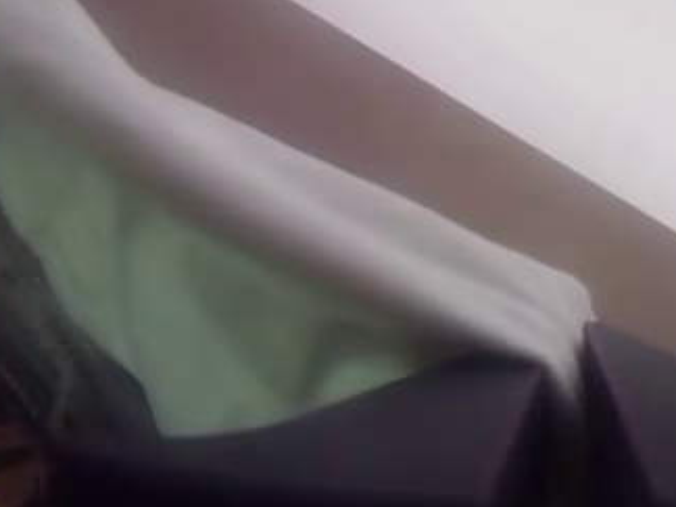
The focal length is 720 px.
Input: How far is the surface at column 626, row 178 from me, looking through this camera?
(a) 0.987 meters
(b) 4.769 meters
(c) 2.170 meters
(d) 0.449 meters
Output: d
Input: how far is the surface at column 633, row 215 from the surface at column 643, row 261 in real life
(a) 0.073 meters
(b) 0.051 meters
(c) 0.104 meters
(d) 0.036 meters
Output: d
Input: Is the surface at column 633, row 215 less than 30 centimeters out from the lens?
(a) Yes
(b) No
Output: b
